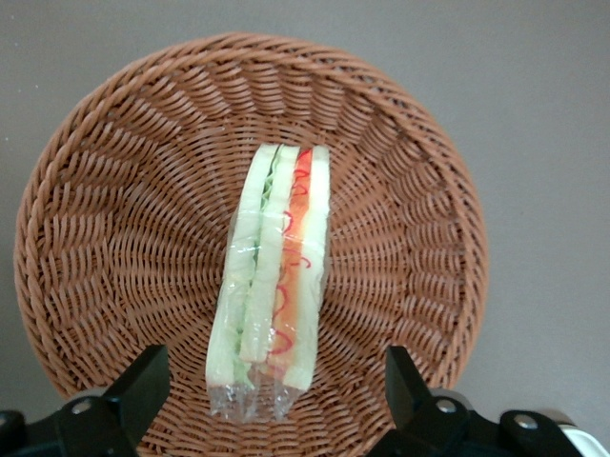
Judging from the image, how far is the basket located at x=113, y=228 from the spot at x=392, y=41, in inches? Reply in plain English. Taking depth into account, the basket located at x=113, y=228 and the spot at x=392, y=41 are 9.5 inches apart.
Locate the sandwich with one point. x=272, y=280
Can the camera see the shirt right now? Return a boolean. false
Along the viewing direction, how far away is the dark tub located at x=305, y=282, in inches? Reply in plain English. This photo doesn't show any dark tub.
